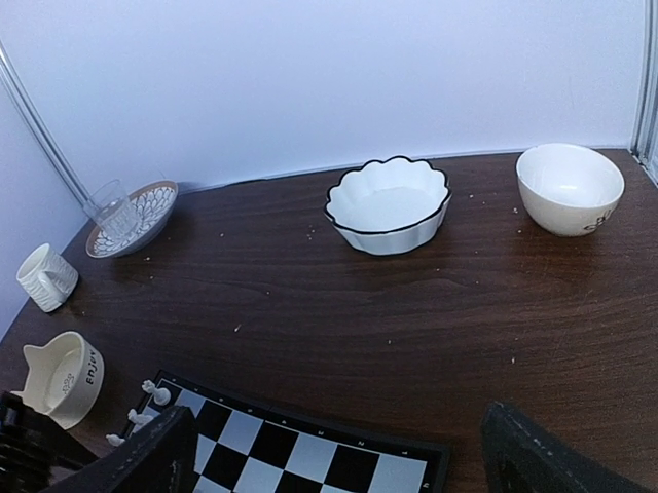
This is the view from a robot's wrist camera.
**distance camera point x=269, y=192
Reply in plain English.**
Approximately 53.3cm.

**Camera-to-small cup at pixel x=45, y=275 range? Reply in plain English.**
About 42.9cm.

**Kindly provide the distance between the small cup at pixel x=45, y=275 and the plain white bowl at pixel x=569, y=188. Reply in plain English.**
Around 74.8cm, point to point.

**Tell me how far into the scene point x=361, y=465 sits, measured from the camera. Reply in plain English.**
The camera is 20.4cm from point x=361, y=465.

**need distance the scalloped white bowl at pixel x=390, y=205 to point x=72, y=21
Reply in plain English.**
I get 66.3cm.

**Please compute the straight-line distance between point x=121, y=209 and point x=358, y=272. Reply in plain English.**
It's about 42.9cm.

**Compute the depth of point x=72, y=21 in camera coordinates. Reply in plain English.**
About 42.5cm.

